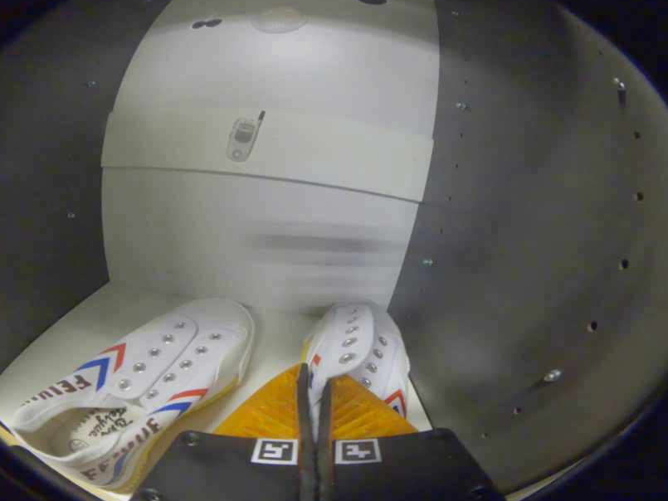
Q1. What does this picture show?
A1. It shows a gripper with orange fingers at a pair of white canvas shoes with red and blue stripes, in a space with dark side walls and a white back panel.

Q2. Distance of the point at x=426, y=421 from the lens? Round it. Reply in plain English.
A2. The z-distance from the camera to the point at x=426, y=421 is 15 cm.

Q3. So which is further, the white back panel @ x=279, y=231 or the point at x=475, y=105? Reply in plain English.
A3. Between the white back panel @ x=279, y=231 and the point at x=475, y=105, the one lying at greater depth is the white back panel @ x=279, y=231.

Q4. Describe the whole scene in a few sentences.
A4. A pair of white canvas shoes with red and blue stripes sits on a pale surface, with a white panel behind them and dark grey walls on either side. The panel has a picture of an old mobile phone on it. At the bottom, a gripper with orange fingers and black-and-white square markers is over or close to the right-hand shoe.

